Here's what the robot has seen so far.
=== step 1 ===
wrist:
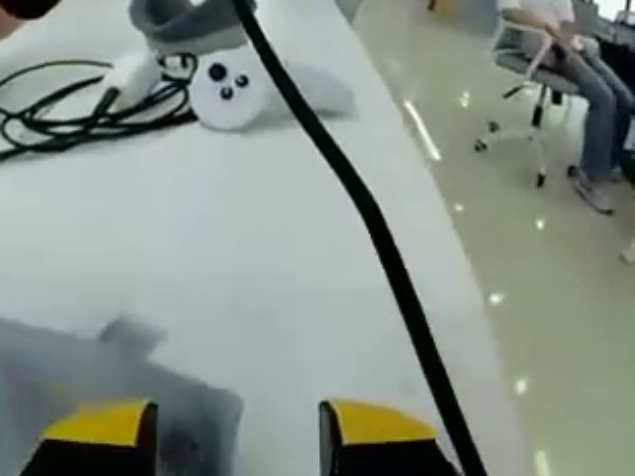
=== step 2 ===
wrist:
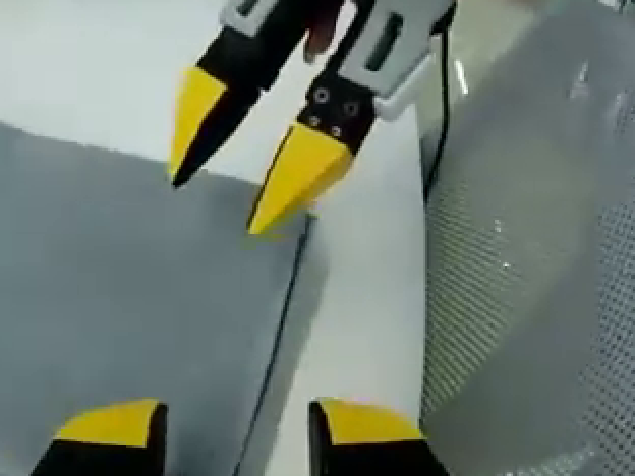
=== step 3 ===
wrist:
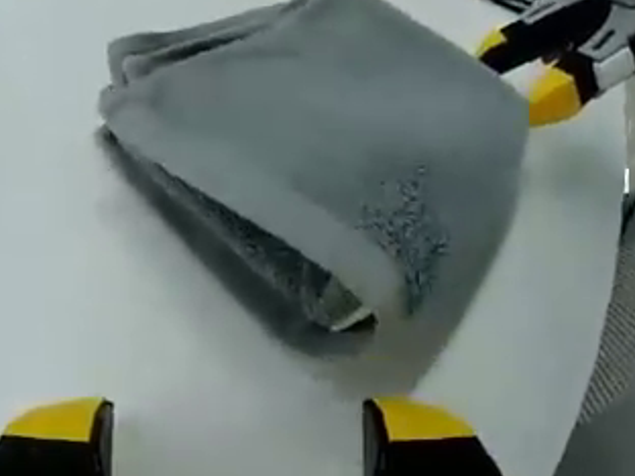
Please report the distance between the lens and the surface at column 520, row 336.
18.4 cm
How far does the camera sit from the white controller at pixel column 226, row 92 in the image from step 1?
31.1 cm
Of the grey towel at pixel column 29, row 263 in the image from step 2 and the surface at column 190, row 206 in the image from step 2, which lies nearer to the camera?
The grey towel at pixel column 29, row 263 in the image from step 2
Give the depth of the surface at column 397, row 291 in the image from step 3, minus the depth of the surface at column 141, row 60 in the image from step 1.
-22.0 cm
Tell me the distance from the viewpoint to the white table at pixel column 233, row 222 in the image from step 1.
23.2 cm
